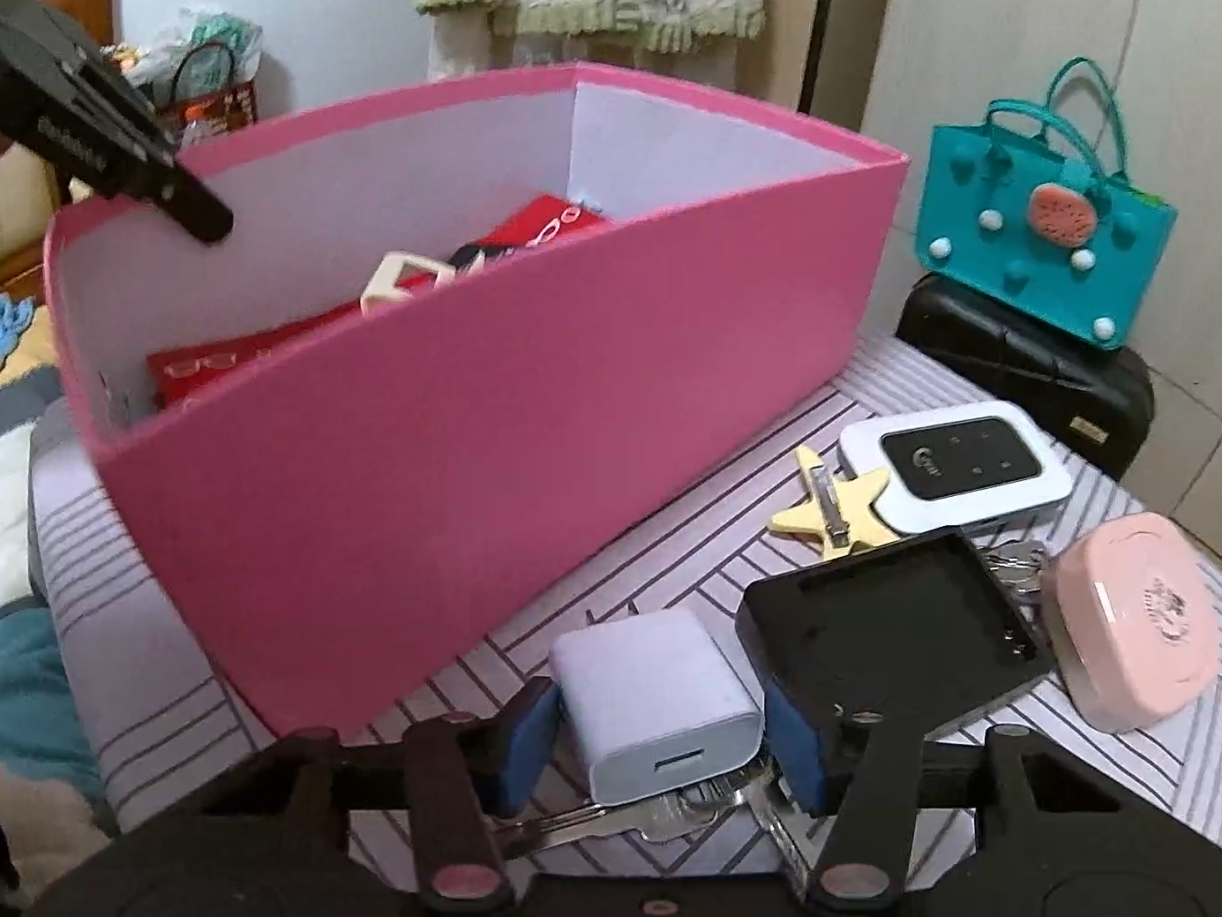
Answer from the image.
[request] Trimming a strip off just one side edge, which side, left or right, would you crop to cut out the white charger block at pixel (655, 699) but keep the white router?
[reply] left
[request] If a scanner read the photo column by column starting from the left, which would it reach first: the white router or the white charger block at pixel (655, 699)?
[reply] the white charger block
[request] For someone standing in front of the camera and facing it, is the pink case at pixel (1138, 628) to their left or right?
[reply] left
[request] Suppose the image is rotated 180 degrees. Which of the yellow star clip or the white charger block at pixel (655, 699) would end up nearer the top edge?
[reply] the white charger block
